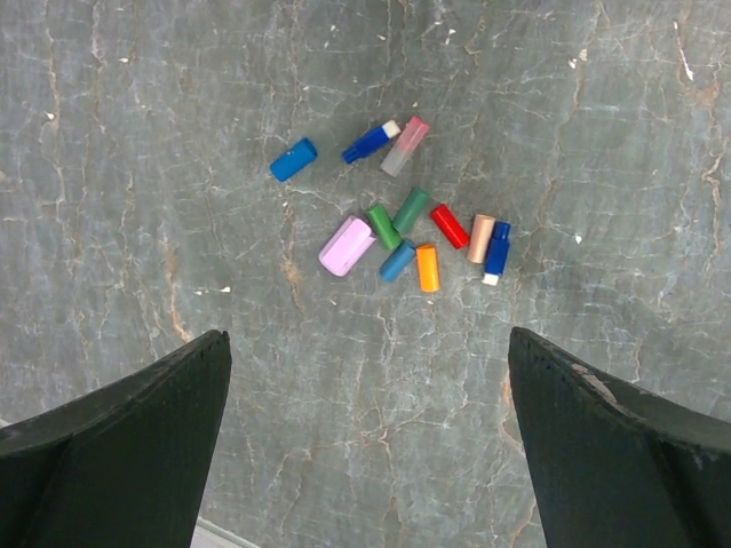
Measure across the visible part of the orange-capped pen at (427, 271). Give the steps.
True size ≈ 3.3 cm
Endpoints: (425, 244), (430, 291)
Size in the image = √((430 − 425)² + (291 − 244)²) = 47 px
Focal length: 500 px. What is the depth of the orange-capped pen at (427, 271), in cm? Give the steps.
Distance from the camera = focal length × true size ÷ size in the image = 500 × 3.3 ÷ 47 = 35.1 cm
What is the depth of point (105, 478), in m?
0.079
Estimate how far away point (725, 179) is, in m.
0.292
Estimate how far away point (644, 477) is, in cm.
7.4
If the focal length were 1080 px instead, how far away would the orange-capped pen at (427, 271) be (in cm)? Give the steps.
Distance from the camera = focal length × true size ÷ size in the image = 1080 × 3.3 ÷ 47 = 75.8 cm
